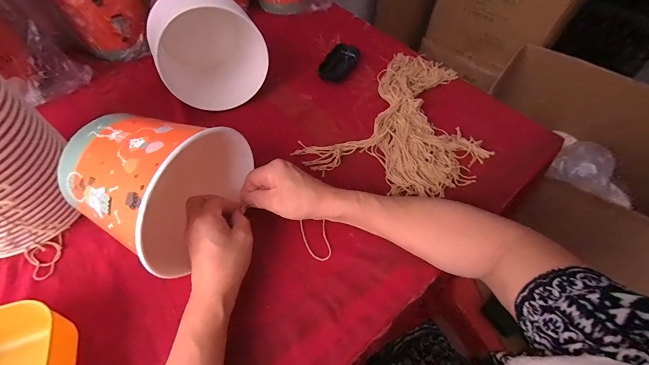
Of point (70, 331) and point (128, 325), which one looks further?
point (128, 325)

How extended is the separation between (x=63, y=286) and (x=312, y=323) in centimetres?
29.7

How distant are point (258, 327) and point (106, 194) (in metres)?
0.21

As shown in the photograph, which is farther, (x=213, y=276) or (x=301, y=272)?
(x=301, y=272)

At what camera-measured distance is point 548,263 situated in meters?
0.29

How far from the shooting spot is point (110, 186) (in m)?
0.26

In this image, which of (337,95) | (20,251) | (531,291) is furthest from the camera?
(337,95)

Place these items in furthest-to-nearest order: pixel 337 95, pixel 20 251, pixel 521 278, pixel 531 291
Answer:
pixel 337 95 → pixel 20 251 → pixel 521 278 → pixel 531 291

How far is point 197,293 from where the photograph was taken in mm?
287

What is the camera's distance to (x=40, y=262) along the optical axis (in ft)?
1.14

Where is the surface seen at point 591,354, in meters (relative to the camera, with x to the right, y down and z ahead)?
(0.192, 0.123, 0.206)

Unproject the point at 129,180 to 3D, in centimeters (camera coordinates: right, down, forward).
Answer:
(-17.3, -0.2, 25.5)

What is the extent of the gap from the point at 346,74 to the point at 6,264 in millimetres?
591

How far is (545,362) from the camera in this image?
22.5 centimetres

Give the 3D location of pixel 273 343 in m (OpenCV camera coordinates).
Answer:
(-0.056, 0.175, 0.313)

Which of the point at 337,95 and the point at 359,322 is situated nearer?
the point at 359,322

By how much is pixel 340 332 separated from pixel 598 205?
0.61 m

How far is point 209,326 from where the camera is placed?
0.878ft

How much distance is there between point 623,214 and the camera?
1.891 ft

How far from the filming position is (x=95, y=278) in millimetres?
347

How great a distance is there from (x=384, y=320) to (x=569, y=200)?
1.781ft

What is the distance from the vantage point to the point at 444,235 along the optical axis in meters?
0.33

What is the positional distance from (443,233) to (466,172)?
0.17 m
